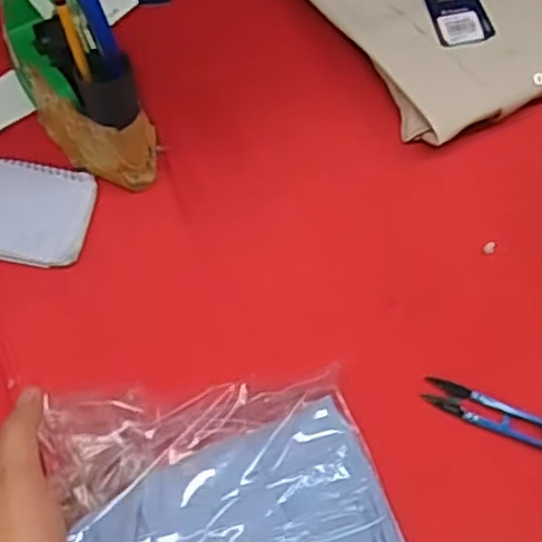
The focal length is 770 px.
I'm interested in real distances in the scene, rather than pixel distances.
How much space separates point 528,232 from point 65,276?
0.38m

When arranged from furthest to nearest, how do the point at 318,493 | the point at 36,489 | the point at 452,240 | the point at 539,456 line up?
the point at 452,240 > the point at 539,456 > the point at 318,493 > the point at 36,489

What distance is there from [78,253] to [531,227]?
1.208ft

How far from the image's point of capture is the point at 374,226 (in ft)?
2.11

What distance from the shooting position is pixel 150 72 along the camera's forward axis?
0.69 m

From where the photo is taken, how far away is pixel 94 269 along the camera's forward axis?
0.62m

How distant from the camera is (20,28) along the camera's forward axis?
2.122ft

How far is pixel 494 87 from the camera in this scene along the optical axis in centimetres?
66.0

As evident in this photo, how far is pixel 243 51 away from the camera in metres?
0.69

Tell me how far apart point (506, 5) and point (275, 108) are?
0.780ft

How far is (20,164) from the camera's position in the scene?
2.063ft

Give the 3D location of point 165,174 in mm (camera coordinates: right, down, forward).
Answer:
(-89, -81, 649)

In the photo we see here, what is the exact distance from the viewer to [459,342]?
0.61 meters

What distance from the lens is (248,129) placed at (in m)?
0.67

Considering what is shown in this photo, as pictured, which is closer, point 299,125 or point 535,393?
point 535,393

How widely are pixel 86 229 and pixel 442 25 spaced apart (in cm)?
36.1

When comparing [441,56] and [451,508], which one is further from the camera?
[441,56]

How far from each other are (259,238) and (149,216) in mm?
93

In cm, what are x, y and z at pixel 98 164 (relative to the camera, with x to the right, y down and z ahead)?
(-13.8, -8.6, 62.2)

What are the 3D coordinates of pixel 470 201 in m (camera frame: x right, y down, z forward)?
(0.167, -0.058, 0.642)

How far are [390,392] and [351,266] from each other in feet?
0.35

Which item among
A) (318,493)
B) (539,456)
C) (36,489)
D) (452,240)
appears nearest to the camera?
(36,489)
